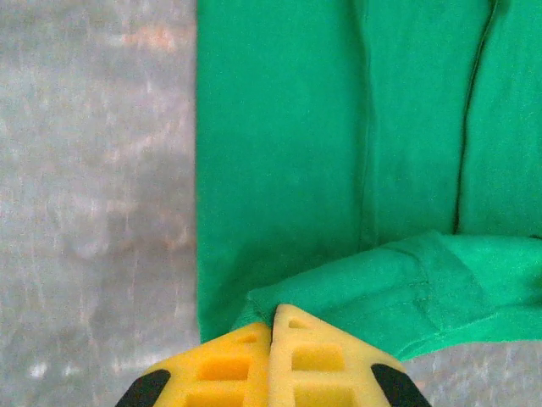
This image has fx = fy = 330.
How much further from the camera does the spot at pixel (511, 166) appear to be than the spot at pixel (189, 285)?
6 centimetres
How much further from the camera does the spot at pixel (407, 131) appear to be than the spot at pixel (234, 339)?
13 centimetres
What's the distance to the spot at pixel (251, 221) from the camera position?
18 centimetres
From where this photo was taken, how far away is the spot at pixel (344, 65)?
19 centimetres
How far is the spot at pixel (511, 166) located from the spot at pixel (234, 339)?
25 centimetres
